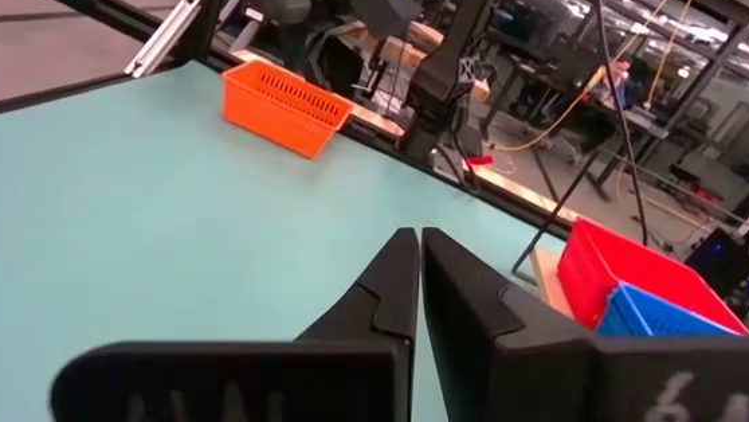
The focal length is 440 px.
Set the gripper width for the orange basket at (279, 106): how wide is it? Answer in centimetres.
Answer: 13.7
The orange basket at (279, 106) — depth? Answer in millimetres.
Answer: 501
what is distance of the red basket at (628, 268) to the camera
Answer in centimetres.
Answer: 46.3
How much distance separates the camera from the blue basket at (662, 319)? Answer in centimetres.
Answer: 35.6
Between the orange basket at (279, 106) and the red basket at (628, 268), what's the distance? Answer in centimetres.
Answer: 41.7
